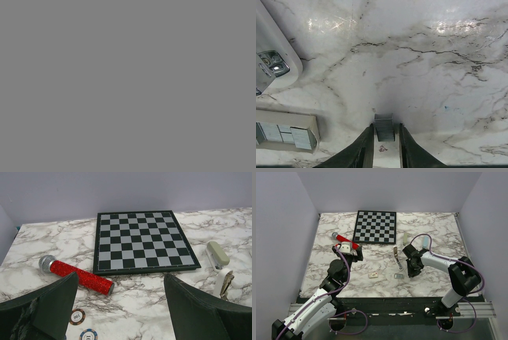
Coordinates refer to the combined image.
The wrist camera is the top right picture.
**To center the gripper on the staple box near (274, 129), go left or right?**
left

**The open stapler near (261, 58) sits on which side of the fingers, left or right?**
left

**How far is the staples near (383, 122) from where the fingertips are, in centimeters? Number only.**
1.1

